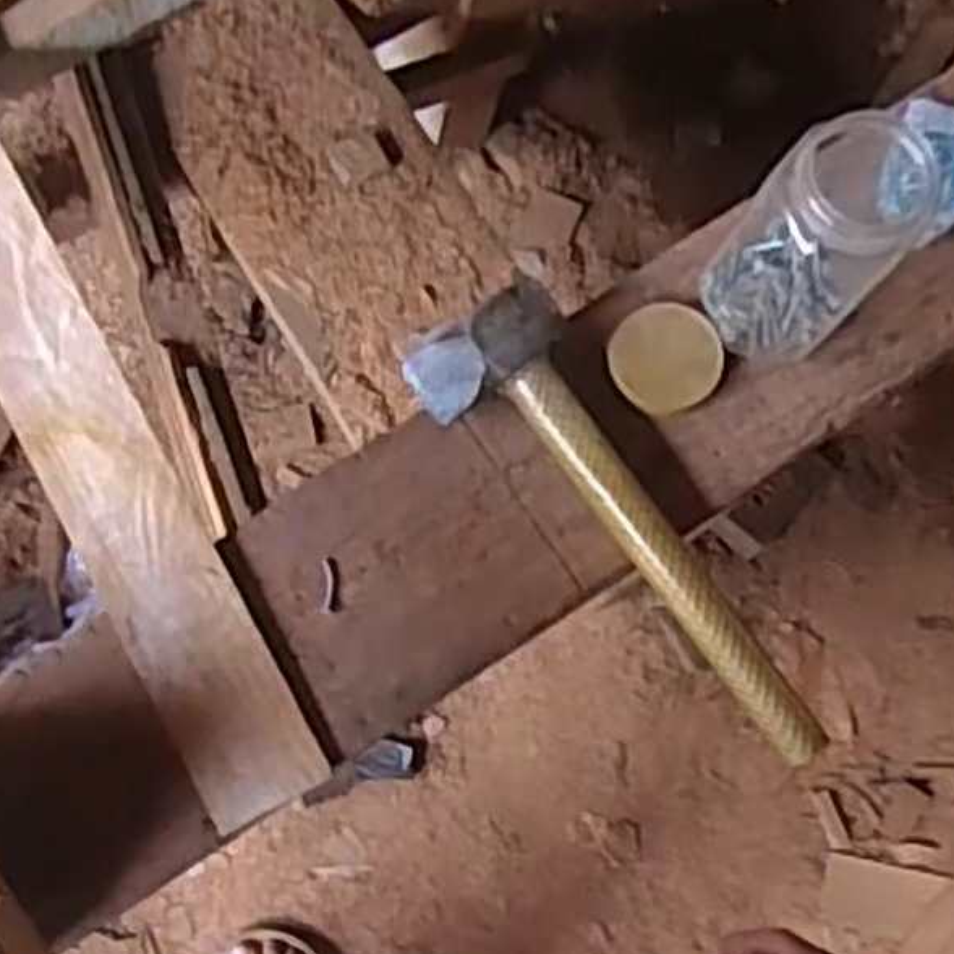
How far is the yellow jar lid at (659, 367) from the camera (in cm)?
72.9
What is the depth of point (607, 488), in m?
0.68
